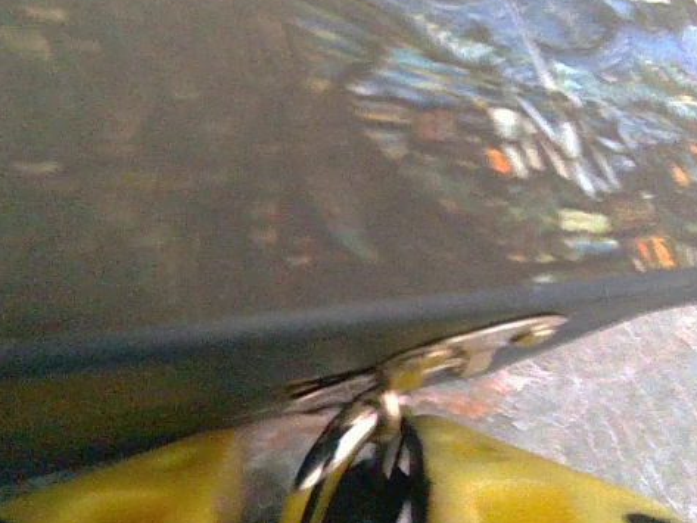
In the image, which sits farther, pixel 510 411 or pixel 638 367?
pixel 638 367

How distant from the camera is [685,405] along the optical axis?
0.19m

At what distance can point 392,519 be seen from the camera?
3.85 inches

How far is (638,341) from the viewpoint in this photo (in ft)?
0.63

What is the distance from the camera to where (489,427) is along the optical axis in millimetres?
140

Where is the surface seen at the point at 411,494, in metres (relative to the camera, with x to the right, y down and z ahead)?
(0.009, 0.034, 0.086)

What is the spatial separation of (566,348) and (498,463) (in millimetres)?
101

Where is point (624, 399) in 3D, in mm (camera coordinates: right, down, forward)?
(80, 40, 173)

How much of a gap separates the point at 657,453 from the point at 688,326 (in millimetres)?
62

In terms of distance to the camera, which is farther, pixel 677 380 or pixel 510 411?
pixel 677 380

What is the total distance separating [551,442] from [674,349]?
80 mm

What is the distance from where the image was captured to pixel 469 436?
85 millimetres

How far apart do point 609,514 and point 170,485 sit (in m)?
0.05

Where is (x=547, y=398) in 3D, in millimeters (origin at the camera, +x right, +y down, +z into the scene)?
(52, 36, 155)

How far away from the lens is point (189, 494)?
69 millimetres

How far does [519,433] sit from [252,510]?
0.07 m

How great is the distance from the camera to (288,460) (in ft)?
0.36

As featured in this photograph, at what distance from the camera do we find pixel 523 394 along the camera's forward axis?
151mm

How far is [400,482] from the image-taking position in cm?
9.6

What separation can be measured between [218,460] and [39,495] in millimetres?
22
